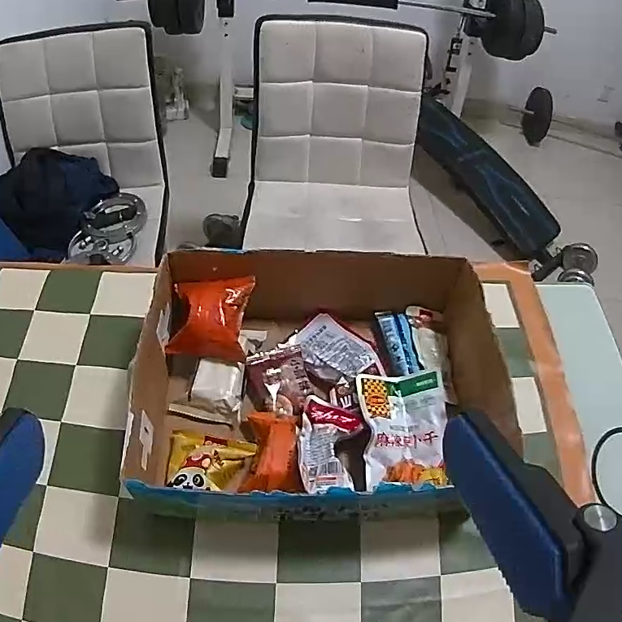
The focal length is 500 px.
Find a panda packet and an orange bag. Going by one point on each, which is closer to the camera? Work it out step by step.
Panda packet: pixel (200, 467), depth: about 41.7 cm
Orange bag: pixel (214, 315), depth: about 49.6 cm
Comparison: 41.7 < 49.6
Closer: panda packet
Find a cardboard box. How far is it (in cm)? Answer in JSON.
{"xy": [485, 349], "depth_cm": 44.7}
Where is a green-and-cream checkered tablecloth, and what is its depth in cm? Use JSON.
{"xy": [237, 608], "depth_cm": 37.3}
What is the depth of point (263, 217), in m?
1.140
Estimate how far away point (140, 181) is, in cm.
121.9
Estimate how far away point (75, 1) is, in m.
1.427
